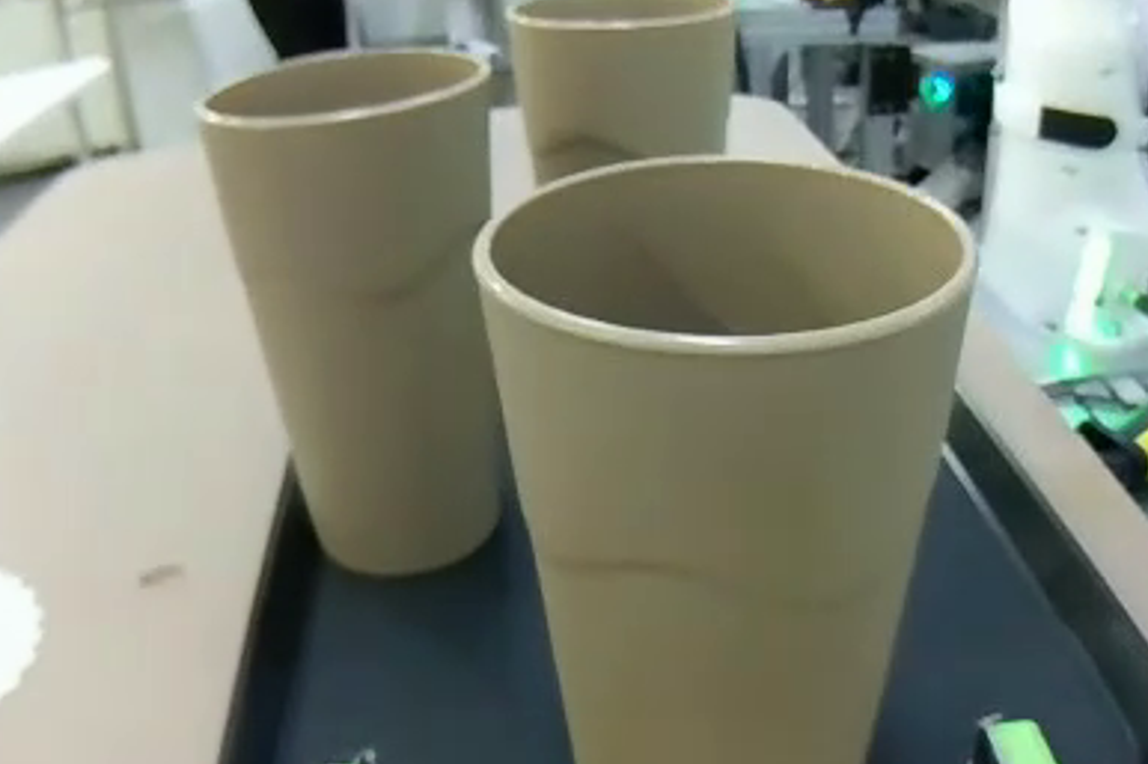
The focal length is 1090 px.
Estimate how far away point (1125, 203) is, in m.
0.72
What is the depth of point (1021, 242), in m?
0.75
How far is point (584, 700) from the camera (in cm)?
21.2
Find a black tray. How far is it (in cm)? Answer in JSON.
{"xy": [426, 670], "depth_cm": 31.6}
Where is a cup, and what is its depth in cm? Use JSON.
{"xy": [697, 343], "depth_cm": 14.8}
